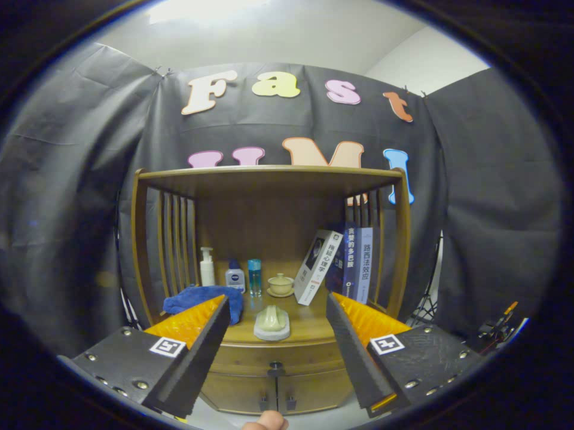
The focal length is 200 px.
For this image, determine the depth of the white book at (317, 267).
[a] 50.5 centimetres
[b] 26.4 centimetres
[a] 50.5 centimetres
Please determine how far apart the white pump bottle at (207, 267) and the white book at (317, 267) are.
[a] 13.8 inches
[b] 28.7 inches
[a] 13.8 inches
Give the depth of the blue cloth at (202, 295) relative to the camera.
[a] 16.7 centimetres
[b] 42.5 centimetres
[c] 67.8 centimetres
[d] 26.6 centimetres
[b] 42.5 centimetres
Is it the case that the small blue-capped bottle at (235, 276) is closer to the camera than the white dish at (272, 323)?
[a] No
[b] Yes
[a] No
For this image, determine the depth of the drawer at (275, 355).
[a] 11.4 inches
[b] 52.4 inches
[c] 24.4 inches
[a] 11.4 inches
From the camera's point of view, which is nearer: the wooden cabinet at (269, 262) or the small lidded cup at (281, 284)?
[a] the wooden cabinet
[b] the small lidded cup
[b] the small lidded cup
